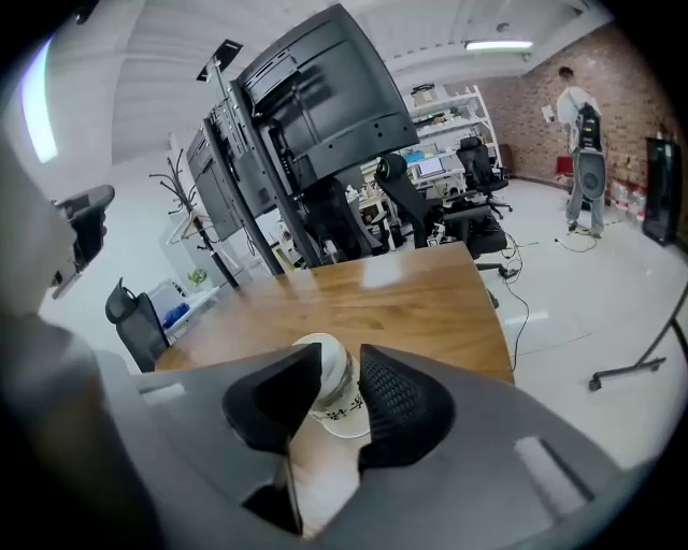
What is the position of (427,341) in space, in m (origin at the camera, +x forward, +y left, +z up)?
(0.155, -0.090, -0.079)

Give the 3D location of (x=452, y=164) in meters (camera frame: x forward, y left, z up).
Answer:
(1.826, -1.549, 1.482)

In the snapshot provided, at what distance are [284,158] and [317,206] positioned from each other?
0.493m

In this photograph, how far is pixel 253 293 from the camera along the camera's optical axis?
52.9cm

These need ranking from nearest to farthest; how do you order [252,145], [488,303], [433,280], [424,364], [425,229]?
[424,364] → [488,303] → [433,280] → [252,145] → [425,229]

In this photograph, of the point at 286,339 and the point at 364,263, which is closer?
the point at 286,339

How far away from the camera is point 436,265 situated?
25.7cm

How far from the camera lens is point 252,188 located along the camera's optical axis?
55.5cm

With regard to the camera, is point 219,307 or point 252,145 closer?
point 252,145

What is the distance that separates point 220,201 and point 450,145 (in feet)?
9.964

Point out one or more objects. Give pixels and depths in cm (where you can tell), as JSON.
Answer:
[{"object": "table", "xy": [366, 301], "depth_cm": 25.9}, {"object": "cup", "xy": [333, 392]}]

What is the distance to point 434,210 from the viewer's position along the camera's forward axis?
34.12 inches

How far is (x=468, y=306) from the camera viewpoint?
164 millimetres

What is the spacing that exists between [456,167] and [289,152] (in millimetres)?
2467

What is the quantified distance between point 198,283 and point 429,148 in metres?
3.275

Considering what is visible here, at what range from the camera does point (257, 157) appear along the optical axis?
0.395 metres

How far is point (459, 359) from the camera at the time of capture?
12.1 centimetres

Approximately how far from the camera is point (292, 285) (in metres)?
0.444
